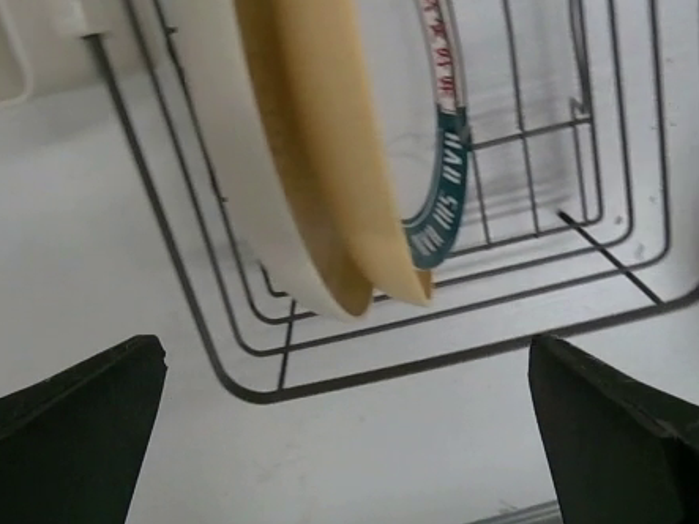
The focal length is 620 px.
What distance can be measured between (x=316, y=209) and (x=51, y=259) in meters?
0.266

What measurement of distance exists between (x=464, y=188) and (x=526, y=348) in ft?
0.472

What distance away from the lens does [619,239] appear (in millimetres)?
397

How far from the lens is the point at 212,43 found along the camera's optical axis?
0.175m

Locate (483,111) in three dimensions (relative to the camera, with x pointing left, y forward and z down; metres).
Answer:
(-0.079, 0.366, -0.089)

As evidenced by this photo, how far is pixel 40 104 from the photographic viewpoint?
0.366m

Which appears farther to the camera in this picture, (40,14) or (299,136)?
(40,14)

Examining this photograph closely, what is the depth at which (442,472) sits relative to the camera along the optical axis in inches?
17.83

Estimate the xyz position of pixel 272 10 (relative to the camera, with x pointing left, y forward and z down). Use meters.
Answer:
(0.022, 0.180, -0.073)

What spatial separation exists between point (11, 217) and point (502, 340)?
12.87 inches

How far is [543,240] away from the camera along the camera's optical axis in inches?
15.63

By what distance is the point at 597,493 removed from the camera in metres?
0.104

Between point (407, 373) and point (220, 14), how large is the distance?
0.302 meters

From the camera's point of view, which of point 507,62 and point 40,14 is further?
point 507,62

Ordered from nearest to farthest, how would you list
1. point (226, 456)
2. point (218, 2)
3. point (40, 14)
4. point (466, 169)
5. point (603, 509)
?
point (603, 509) < point (218, 2) < point (40, 14) < point (466, 169) < point (226, 456)

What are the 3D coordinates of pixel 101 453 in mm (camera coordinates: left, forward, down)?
(47, 117, 36)

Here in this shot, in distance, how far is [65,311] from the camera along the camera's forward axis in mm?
410

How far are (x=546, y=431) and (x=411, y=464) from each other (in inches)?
13.21

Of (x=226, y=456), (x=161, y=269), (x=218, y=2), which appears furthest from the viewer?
(x=226, y=456)

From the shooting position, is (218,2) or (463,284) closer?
(218,2)

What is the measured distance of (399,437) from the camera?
0.443m

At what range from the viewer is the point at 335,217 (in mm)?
203

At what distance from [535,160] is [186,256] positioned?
0.744 ft
